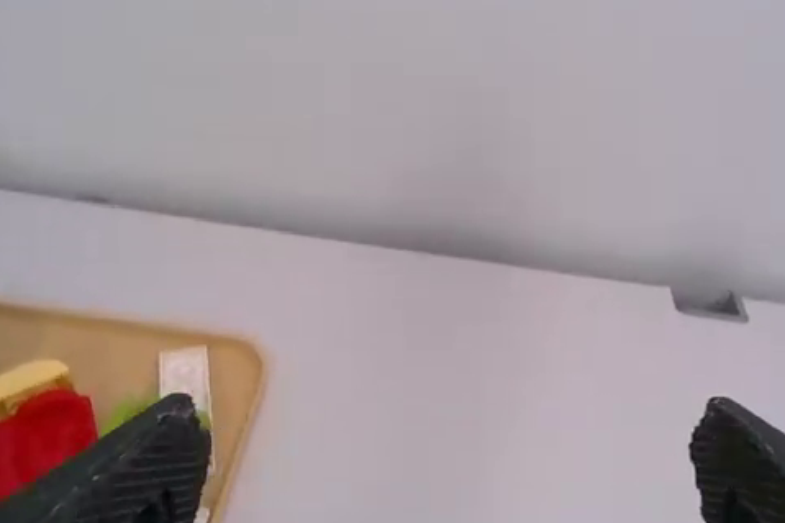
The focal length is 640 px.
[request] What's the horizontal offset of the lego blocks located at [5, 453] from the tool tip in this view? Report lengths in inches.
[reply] Left 10.0 inches
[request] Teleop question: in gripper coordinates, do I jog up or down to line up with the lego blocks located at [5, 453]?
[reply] Down
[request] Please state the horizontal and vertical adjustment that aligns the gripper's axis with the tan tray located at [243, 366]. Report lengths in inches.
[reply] Left 5.7 inches, then down 9.4 inches
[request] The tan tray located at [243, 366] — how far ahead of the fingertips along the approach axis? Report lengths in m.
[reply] 0.291 metres
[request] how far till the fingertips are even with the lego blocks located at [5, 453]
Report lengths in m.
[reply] 0.195 metres
